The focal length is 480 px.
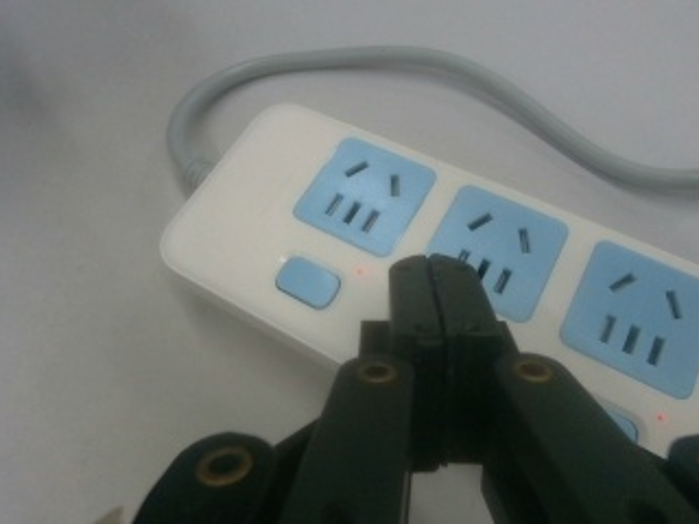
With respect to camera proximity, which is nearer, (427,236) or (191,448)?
(191,448)

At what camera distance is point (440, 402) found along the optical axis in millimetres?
78

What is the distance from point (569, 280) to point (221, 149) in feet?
0.467

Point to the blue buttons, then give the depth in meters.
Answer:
(309,284), 0.136 meters

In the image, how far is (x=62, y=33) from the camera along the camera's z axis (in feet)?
0.789

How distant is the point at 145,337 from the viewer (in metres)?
0.168

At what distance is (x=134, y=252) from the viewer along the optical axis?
0.598 feet

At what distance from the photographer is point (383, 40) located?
0.696 ft

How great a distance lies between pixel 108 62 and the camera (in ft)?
0.749

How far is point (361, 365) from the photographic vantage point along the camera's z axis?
0.073 meters

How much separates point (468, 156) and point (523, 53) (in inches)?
2.36

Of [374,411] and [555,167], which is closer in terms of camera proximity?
[374,411]

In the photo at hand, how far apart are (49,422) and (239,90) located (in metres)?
0.145

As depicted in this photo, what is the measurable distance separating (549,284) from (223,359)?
0.105 m

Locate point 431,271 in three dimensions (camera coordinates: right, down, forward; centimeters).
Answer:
(1.7, 0.2, 9.8)

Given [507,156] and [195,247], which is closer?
[195,247]

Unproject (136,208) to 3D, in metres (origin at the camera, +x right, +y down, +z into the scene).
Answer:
(-0.082, -0.021, 0.191)

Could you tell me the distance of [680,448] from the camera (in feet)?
0.178
